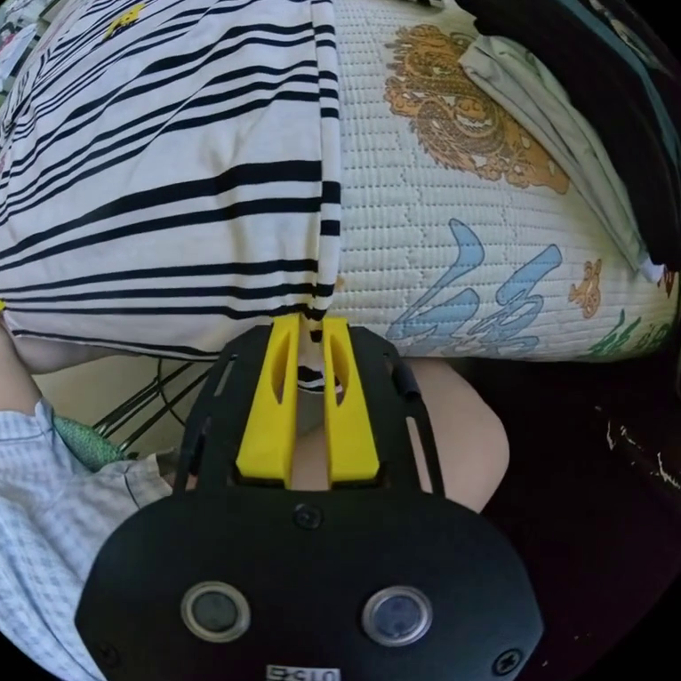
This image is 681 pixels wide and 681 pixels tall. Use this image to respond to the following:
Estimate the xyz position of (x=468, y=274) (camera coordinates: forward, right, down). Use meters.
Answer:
(0.181, 0.103, -0.051)

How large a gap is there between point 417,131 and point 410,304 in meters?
0.142

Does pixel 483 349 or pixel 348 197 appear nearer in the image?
pixel 348 197

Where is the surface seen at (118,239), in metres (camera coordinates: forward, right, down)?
(0.159, -0.202, -0.091)

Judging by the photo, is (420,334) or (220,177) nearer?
(220,177)

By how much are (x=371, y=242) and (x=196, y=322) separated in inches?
6.59

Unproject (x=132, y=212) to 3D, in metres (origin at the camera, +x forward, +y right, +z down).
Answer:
(0.152, -0.182, -0.112)

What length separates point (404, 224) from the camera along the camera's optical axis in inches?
6.67

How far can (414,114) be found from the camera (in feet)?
0.484

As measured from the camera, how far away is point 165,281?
180 mm

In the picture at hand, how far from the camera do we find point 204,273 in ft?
0.585

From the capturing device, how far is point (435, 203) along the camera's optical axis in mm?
166

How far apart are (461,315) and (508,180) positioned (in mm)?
127

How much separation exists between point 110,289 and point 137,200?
0.096m

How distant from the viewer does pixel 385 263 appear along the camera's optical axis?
0.583 ft

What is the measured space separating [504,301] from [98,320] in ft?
1.381

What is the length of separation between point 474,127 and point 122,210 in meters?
0.322

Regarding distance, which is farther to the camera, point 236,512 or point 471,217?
point 471,217

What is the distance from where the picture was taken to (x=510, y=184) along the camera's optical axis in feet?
0.535

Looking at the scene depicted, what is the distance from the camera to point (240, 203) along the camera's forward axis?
0.154 m

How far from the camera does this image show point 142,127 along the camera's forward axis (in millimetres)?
132
